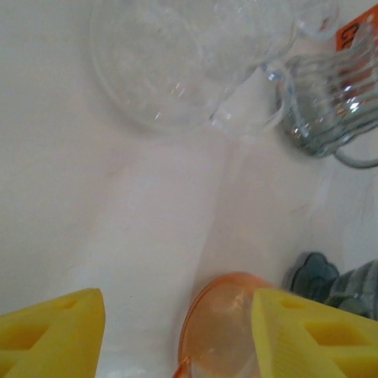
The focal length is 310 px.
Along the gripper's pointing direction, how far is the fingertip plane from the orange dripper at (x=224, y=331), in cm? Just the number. 9.7
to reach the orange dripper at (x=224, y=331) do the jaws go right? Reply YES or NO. YES
